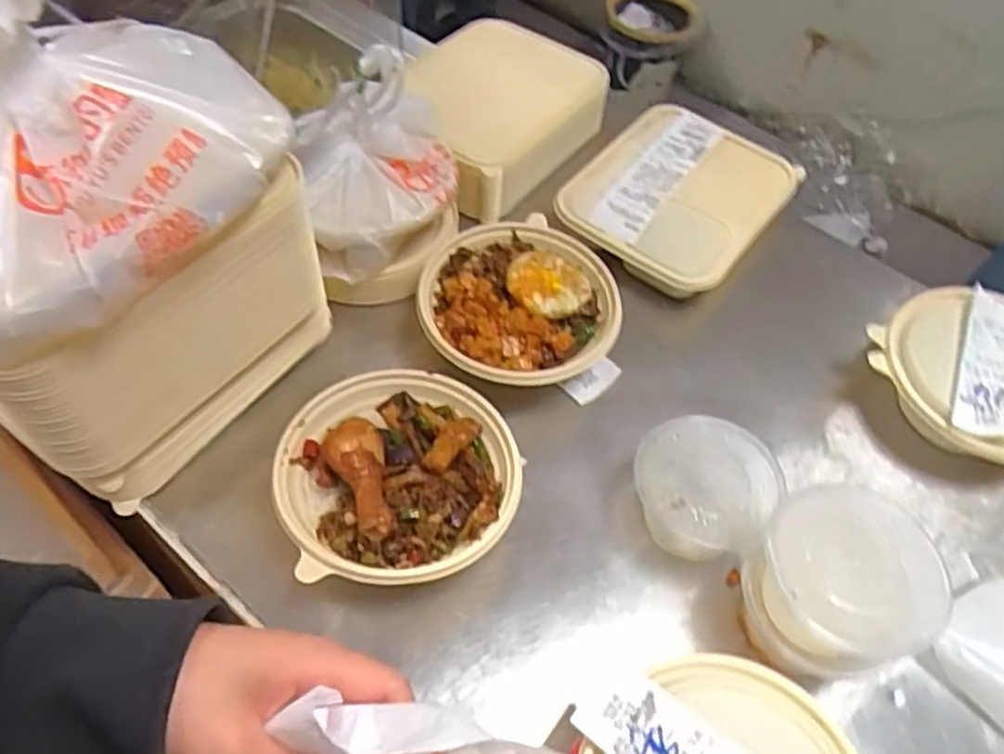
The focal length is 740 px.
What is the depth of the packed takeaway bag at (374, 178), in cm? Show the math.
Endpoints: (377, 45), (347, 282)
Real size ≈ 21.9 cm
Size in the image = √((377 - 347)² + (282 - 45)²) = 239 px
Distance = focal length · real size / size in the image = 740 · 21.9 / 239 = 67.8 cm
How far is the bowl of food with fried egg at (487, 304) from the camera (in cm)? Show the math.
Endpoints: (416, 308), (622, 308)
Real size ≈ 19.1 cm
Size in the image = 622 - 416 = 206 px
Distance = focal length · real size / size in the image = 740 · 19.1 / 206 = 68.6 cm
